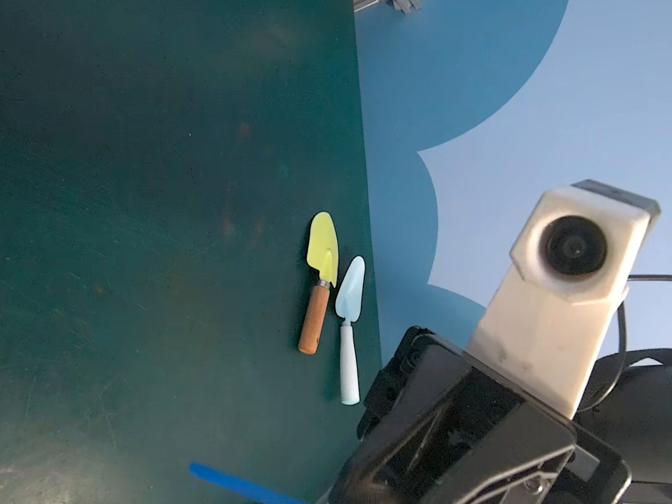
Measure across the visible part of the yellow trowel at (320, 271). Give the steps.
Real size ≈ 17.9 cm
Opposite edges: (313, 353), (326, 212)
Apparent size = √((326 − 313)² + (353 − 212)²) = 142 px
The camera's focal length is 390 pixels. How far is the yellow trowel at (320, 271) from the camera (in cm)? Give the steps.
Depth = focal length × real size ÷ apparent size = 390 × 17.9 ÷ 142 = 49.2 cm
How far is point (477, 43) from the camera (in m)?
0.589
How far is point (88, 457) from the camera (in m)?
0.263
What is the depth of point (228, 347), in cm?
37.2
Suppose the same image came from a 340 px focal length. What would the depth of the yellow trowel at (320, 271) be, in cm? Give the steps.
Depth = focal length × real size ÷ apparent size = 340 × 17.9 ÷ 142 = 42.9 cm
